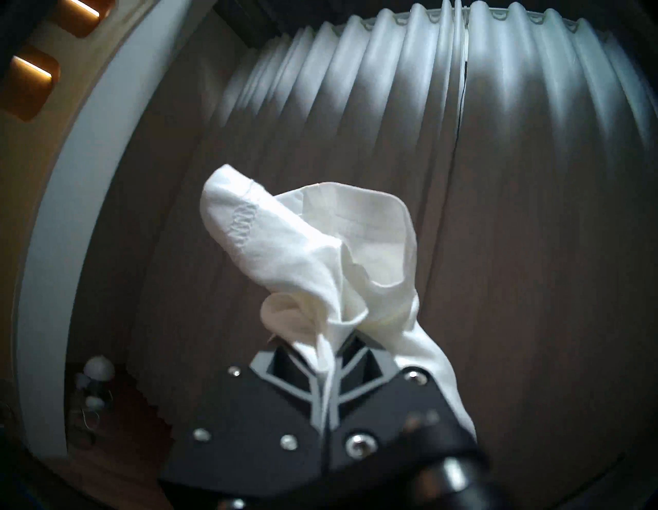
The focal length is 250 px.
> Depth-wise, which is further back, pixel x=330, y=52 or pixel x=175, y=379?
Pixel x=330, y=52.
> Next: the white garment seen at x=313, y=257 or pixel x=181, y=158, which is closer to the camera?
The white garment seen at x=313, y=257.
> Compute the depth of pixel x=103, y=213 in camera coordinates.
1.41 m.
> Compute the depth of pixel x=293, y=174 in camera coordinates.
1.28 m.
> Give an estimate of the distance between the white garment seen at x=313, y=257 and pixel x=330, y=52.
1.97 m.
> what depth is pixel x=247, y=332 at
1.12 m.
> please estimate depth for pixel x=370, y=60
1.28 m.
